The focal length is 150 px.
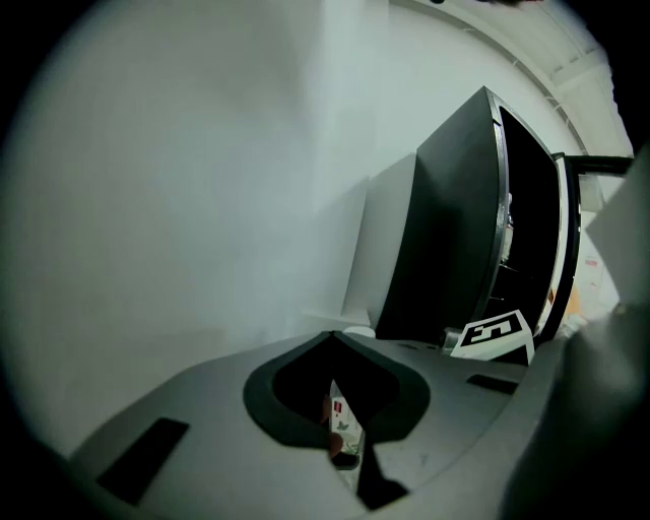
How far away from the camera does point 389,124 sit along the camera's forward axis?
387 mm

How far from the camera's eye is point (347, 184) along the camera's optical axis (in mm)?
386

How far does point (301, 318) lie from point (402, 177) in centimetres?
55.3

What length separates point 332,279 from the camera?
0.445 meters

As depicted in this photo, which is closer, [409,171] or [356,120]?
[356,120]

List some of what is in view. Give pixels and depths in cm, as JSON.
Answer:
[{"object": "dark fridge", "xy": [457, 235], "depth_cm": 27.2}]

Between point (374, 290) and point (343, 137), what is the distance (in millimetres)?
500

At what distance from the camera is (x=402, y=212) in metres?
0.465

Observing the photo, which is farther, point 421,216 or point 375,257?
point 375,257

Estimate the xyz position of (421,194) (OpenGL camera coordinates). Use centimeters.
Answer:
(29.8, 19.9, -41.1)

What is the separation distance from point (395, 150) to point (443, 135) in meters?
0.155

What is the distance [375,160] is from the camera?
1.399ft

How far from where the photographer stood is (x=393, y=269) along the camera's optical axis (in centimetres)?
51.5

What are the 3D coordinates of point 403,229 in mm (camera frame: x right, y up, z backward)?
(264, 100, -484)

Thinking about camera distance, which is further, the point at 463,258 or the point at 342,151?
the point at 342,151

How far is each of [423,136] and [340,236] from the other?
1.510 feet

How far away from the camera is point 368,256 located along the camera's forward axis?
504 millimetres

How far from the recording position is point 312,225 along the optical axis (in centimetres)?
40.8
